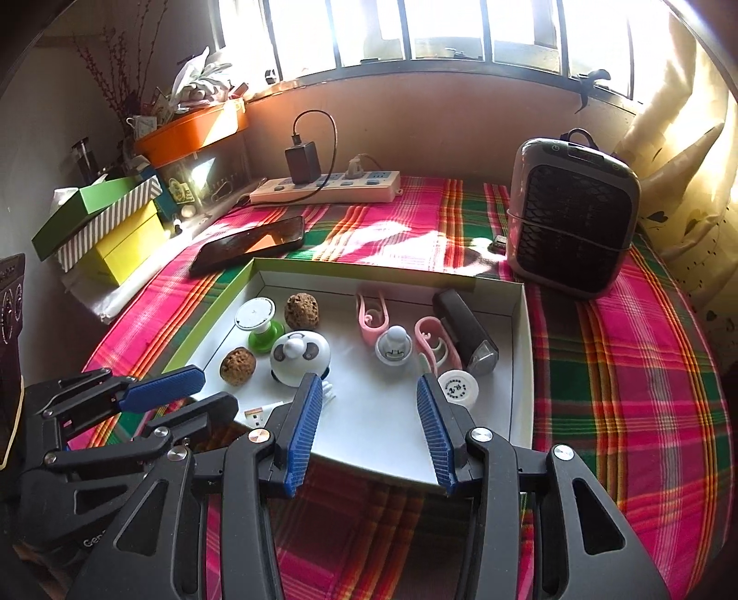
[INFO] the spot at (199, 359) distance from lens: 0.204 m
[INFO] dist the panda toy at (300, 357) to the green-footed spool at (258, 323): 0.042 m
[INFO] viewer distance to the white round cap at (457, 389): 0.157 m
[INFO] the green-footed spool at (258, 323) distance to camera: 0.198 m
